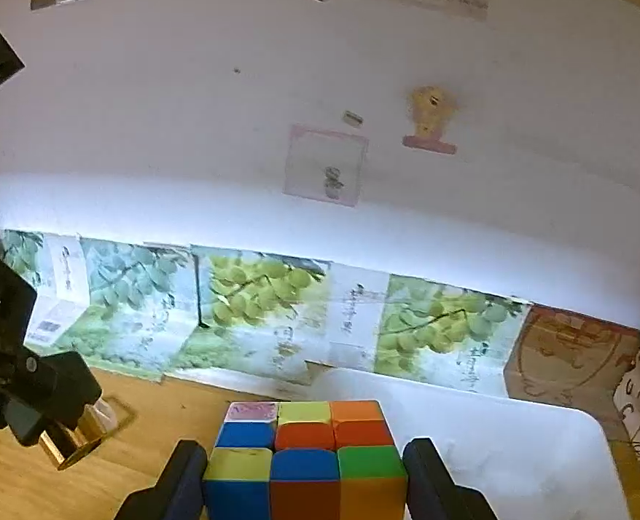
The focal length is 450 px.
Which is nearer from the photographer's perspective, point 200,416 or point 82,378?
point 82,378

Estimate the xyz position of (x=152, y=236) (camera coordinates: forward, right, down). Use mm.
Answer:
(478, -185, -30)

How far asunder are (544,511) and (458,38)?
0.421 metres

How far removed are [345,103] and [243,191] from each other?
0.436 feet

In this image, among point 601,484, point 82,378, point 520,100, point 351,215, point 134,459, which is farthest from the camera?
point 351,215

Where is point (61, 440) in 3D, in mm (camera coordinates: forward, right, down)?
(147, -103, 68)

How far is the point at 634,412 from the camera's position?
1.335 feet

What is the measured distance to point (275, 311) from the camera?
0.497 metres

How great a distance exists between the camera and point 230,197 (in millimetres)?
449

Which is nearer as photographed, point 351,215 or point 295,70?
point 295,70

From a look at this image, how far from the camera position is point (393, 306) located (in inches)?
18.56

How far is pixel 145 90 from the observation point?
1.359 feet

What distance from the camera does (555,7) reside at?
1.068 ft

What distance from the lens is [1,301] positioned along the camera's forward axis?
0.307 feet

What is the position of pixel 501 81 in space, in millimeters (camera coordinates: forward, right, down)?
(365, 163, -167)

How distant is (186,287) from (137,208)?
0.349 ft

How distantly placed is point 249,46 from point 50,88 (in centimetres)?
23.9

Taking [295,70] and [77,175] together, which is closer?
[295,70]

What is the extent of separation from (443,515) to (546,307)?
0.427 meters

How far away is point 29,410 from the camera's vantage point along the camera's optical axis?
146mm

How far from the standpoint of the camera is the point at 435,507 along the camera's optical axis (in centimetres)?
8.2

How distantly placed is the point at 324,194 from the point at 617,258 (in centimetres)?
31.6

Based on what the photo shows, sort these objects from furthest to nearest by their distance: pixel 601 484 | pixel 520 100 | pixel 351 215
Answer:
pixel 351 215 → pixel 520 100 → pixel 601 484
